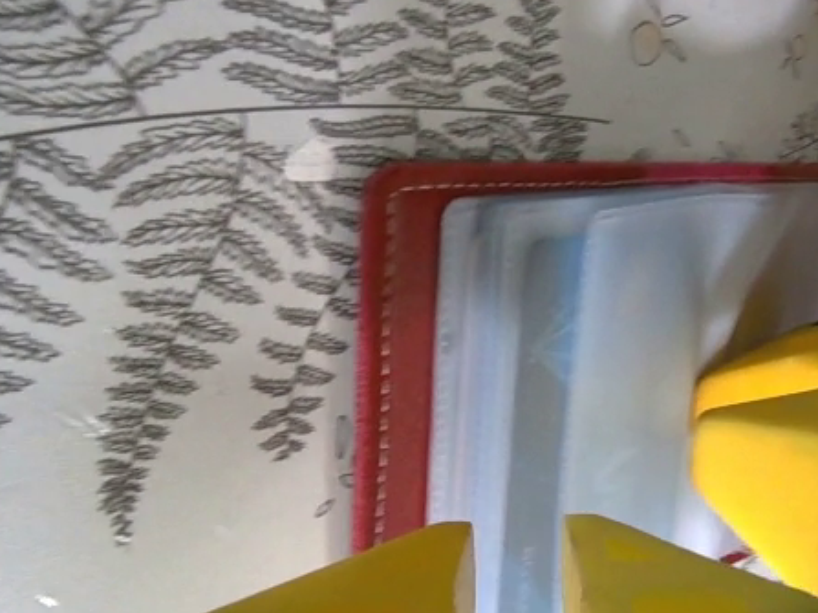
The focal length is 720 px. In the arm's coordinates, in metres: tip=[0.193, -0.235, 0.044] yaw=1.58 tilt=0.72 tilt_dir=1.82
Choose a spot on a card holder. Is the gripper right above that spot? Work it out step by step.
Card holder: at (399, 374)
Going straight down, the gripper lands at: (417, 479)
Offset right in the picture ≈ -0.002 m
Offset up in the picture ≈ 0.018 m
Picture right, in the arm's axes = (cos(yaw), sin(yaw)) = (cos(1.58), sin(1.58)) = (-0.009, 1.000)
Picture up, in the arm's axes = (-sin(yaw), cos(yaw)) = (-1.000, -0.009)
Move = offset right × picture right + offset up × picture up = -0.002 × (-0.009, 1.000) + 0.018 × (-1.000, -0.009) = (-0.018, -0.002) m
New position = tip + move = (0.193, -0.235) + (-0.018, -0.002) = (0.175, -0.237) m
Length of the move = √((-0.018)² + (-0.002)²) = 0.018 m
Lined up (within 0.02 m)? 0.018 < 0.02, so yes
